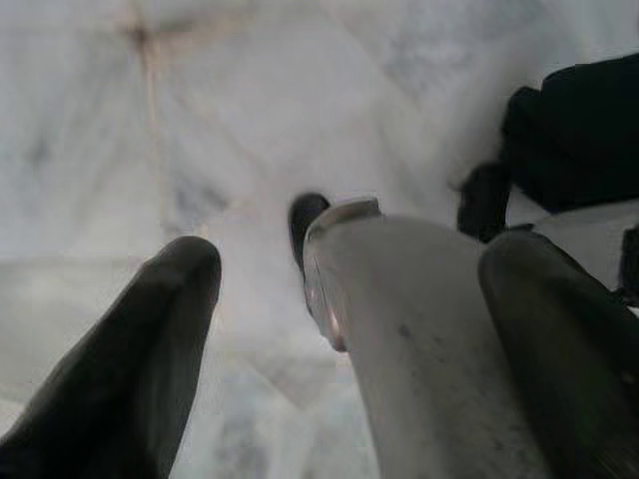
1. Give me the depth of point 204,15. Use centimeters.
It's 54.7 centimeters away.
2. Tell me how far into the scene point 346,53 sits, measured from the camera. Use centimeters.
About 57.2 centimeters.
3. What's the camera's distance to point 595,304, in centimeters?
6.8 centimeters or so.
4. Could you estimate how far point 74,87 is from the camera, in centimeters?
Maybe 54.8 centimeters.
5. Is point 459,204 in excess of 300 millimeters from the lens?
yes
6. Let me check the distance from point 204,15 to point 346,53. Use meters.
It comes to 0.203 meters.
